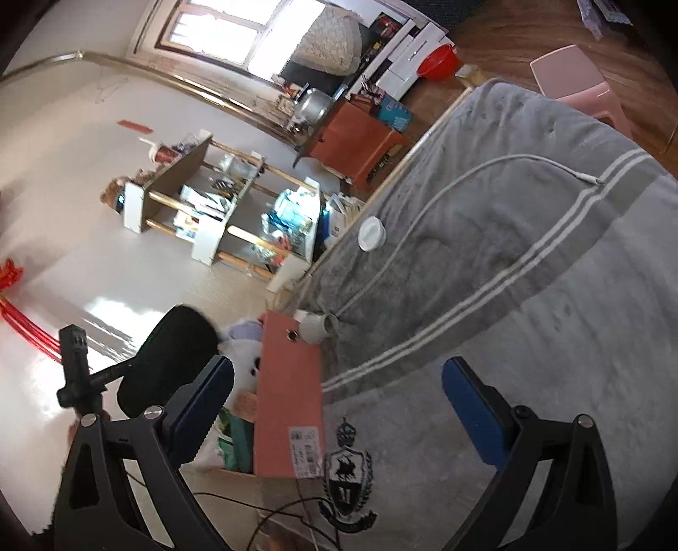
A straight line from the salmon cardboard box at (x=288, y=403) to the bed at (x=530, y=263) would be 45.5 cm long.
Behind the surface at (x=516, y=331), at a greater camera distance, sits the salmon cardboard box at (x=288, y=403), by 22.6 cm.
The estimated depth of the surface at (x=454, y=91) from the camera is 126.5 cm.
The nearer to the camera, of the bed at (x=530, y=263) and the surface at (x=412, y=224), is the bed at (x=530, y=263).
